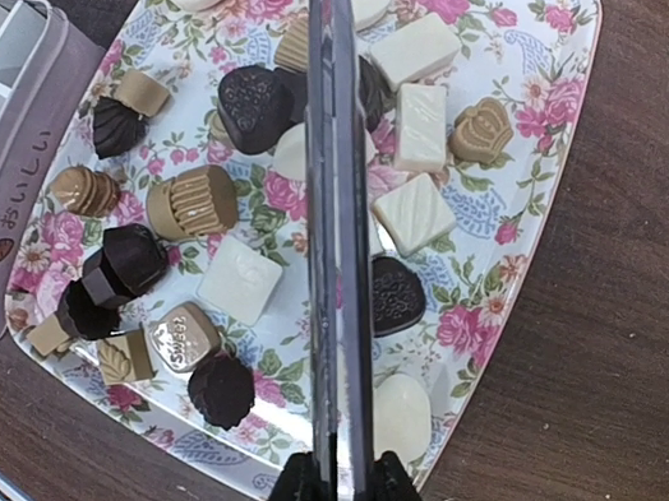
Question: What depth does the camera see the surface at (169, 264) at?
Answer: 18.2 centimetres, roughly.

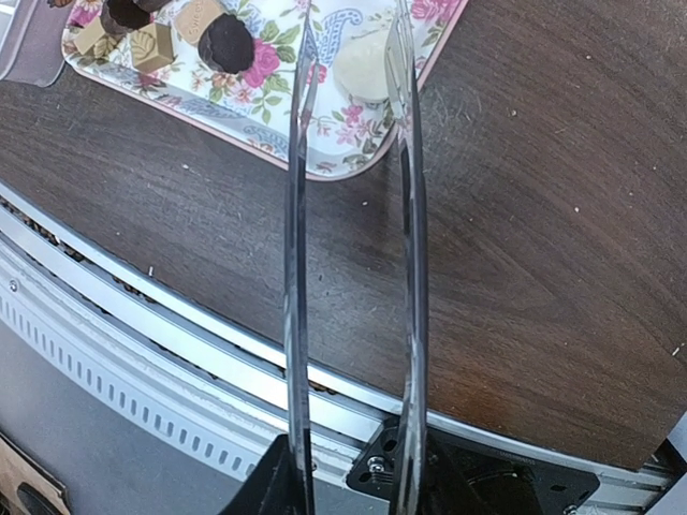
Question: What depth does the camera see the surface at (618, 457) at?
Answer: 20.6 centimetres, roughly.

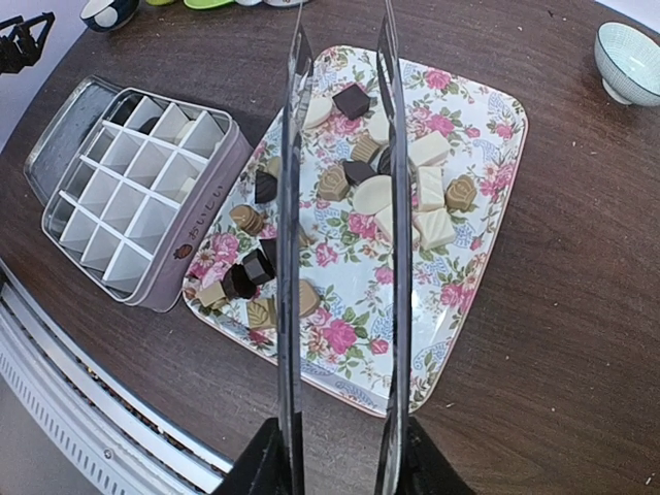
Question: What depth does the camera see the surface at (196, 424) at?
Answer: 25.8 centimetres, roughly.

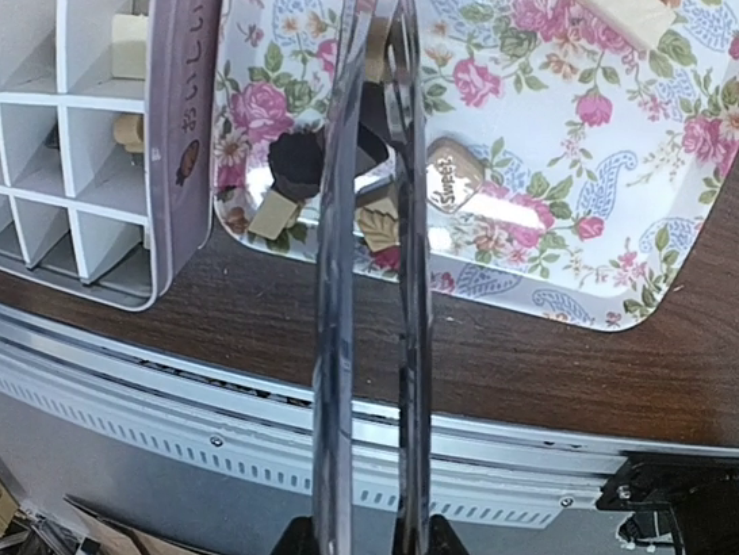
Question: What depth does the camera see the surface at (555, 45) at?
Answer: 15.1 centimetres, roughly.

